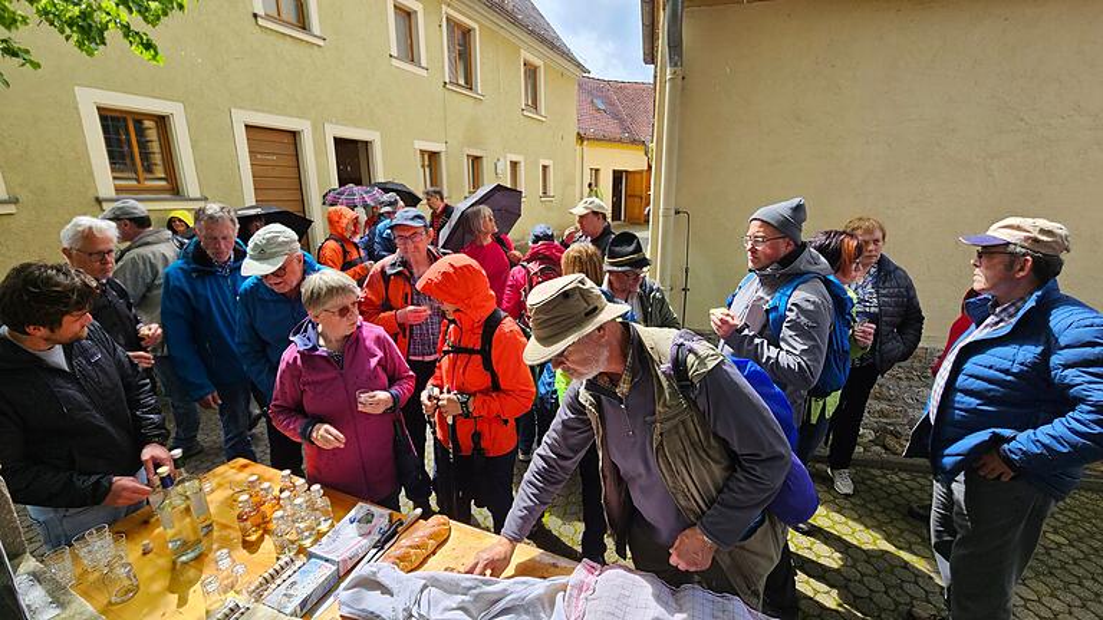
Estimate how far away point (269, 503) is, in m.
1.994
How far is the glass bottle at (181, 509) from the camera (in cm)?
177.0
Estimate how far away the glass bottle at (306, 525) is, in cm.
184.4
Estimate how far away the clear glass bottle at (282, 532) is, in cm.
180.0
